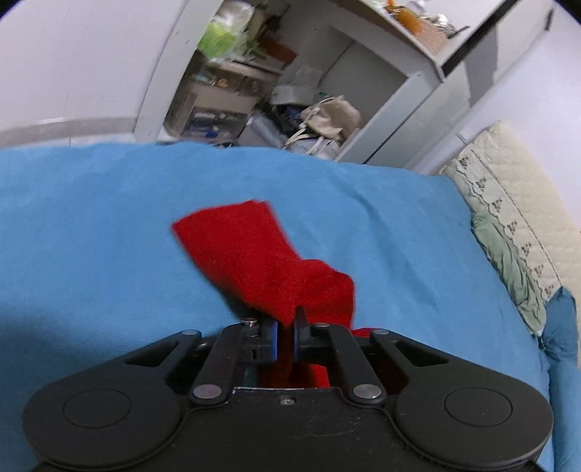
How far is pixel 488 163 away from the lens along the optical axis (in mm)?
1137

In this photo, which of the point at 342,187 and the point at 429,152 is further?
the point at 429,152

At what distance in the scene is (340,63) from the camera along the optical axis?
75.8 cm

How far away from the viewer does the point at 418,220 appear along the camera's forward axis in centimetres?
44.8

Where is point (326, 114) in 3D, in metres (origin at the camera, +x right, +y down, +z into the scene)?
(0.117, -0.412, 0.725)

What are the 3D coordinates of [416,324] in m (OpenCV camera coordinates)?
(0.147, 0.082, 0.276)

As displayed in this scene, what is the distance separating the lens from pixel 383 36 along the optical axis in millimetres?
581

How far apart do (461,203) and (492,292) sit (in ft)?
1.960

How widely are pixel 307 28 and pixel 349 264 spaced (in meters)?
0.852

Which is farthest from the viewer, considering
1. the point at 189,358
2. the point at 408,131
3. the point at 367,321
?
the point at 408,131

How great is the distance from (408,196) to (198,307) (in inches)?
18.04

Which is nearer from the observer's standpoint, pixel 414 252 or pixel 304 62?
pixel 414 252

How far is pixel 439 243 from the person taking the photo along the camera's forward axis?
47.7 centimetres

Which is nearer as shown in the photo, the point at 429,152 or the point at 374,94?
the point at 374,94

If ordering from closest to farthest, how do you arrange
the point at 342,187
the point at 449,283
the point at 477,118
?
the point at 342,187
the point at 449,283
the point at 477,118

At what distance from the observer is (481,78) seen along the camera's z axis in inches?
34.34

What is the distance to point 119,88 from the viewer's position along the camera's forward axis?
60.9 cm

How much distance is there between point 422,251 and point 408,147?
3.085ft

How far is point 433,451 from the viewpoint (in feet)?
0.120

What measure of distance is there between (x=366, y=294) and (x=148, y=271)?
0.618ft

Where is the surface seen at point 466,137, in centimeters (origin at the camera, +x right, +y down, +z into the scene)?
(104.8, -67.6, 122.0)

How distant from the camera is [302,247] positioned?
22.7 cm

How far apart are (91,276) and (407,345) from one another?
15.3cm
